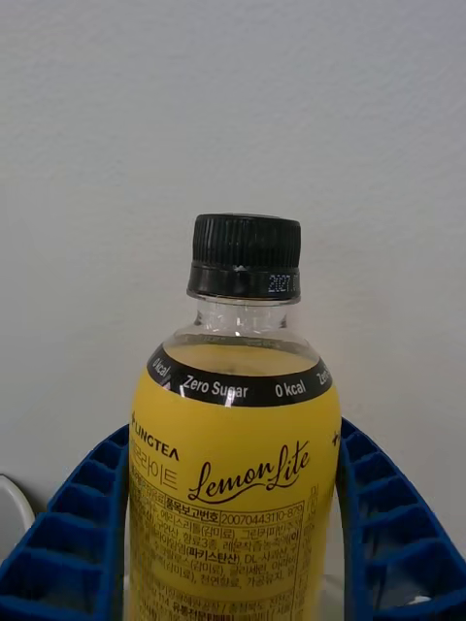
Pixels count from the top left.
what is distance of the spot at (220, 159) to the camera 17.9 cm
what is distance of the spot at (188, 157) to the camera 18.1 cm
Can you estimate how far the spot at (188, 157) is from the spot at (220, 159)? 1.6 cm
